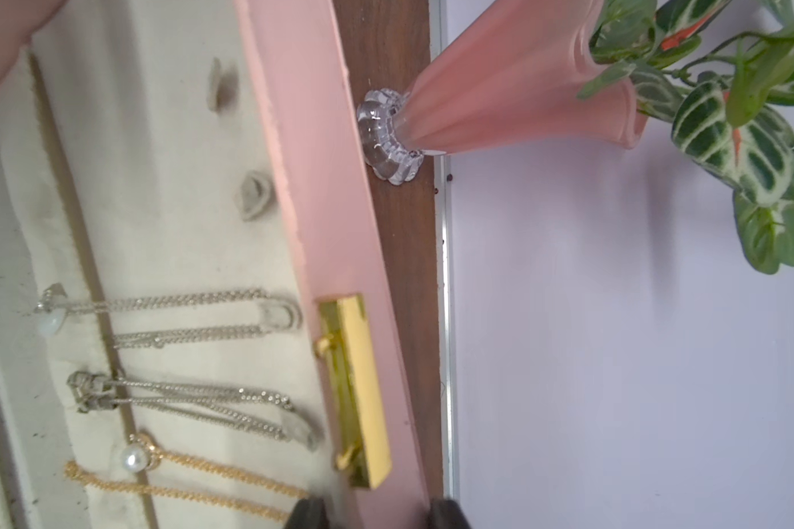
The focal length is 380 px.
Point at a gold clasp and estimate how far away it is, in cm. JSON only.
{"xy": [353, 390], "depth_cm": 7.3}
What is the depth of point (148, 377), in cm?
13.0
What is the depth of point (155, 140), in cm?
10.2
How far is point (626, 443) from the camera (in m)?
0.33
